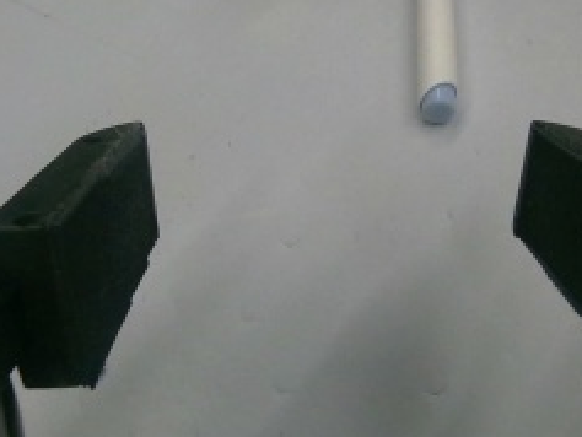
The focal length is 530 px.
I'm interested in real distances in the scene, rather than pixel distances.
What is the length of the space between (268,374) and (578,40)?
0.143 metres

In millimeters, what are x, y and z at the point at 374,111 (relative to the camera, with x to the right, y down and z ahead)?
(27, -35, 172)

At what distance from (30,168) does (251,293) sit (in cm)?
10.3

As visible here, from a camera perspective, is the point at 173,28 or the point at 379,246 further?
the point at 173,28

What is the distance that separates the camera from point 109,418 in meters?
0.139

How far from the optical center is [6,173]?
196 mm

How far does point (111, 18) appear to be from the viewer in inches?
9.27

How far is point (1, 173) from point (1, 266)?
0.465 feet

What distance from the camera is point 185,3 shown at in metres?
0.229

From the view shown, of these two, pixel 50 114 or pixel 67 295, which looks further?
pixel 50 114

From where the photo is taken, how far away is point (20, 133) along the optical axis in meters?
0.206

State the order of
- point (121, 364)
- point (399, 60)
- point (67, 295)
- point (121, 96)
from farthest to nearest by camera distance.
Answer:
1. point (121, 96)
2. point (399, 60)
3. point (121, 364)
4. point (67, 295)

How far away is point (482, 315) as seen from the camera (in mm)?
130

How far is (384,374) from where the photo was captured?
0.422 feet

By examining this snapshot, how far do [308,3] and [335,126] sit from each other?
6.8cm

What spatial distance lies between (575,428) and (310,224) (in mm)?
81

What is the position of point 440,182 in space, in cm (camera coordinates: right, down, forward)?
(4.3, -1.0, 15.2)

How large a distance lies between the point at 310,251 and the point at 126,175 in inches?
2.63

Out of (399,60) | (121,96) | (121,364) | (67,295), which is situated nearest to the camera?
(67,295)

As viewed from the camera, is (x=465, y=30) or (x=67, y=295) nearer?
(x=67, y=295)

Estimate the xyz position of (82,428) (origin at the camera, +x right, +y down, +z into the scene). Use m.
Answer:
(-0.053, 0.053, 0.139)

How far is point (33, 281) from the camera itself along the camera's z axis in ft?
0.244

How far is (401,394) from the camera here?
12.5cm
